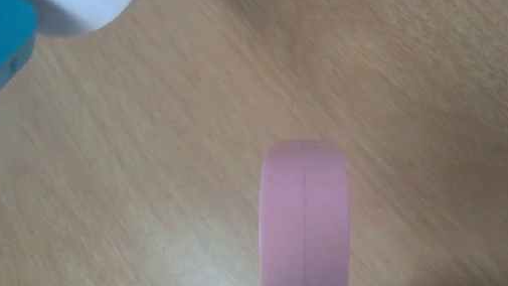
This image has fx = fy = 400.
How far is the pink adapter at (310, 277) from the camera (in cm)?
7.4
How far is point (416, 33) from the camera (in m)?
0.18
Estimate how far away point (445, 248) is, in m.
0.17
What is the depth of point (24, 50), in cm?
12.2
